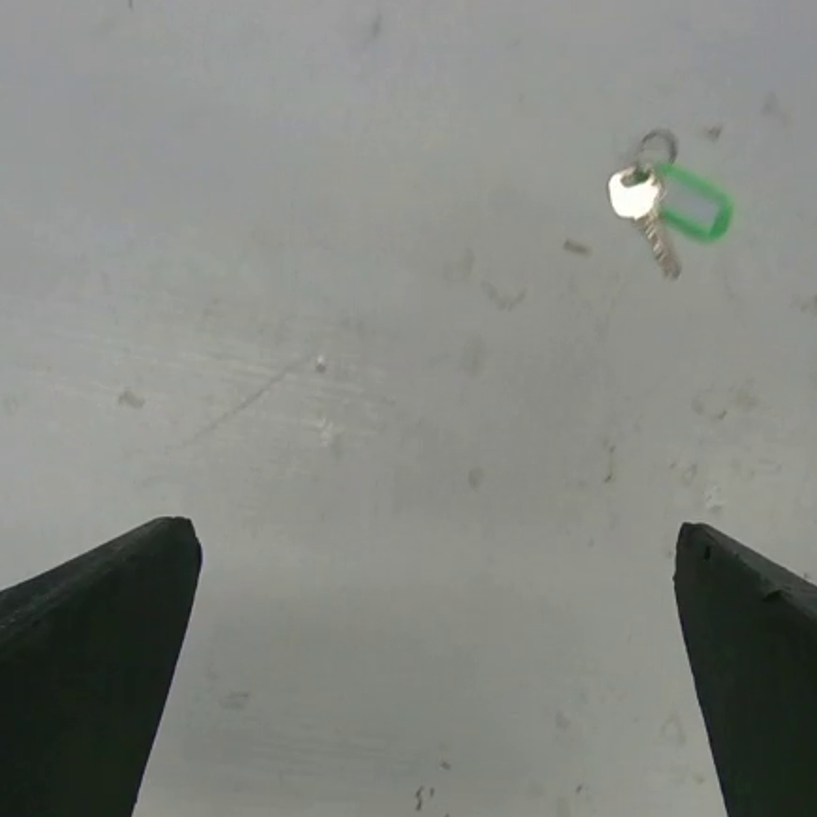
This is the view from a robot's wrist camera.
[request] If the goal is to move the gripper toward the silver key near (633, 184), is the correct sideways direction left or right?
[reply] right
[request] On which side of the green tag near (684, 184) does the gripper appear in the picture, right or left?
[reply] left
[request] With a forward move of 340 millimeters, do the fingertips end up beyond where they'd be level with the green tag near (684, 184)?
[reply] yes
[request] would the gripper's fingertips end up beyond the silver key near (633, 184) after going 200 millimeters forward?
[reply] no
